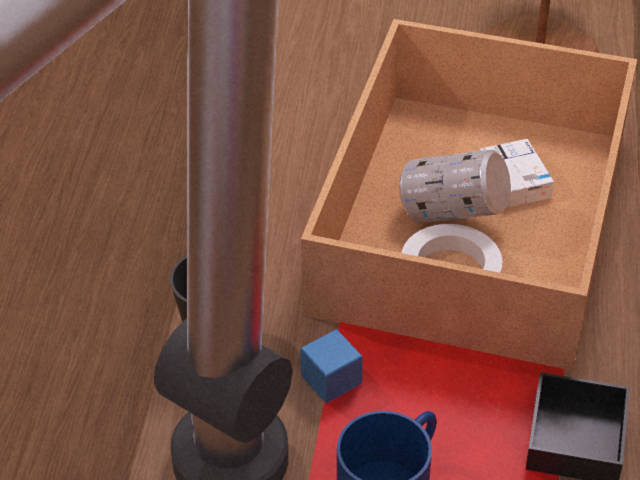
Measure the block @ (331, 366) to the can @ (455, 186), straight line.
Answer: Approximately 0.27 m.
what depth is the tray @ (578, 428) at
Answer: It's about 1.46 m away.
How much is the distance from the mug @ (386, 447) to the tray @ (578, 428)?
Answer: 0.20 m or so.
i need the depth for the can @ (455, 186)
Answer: That's 1.59 m.
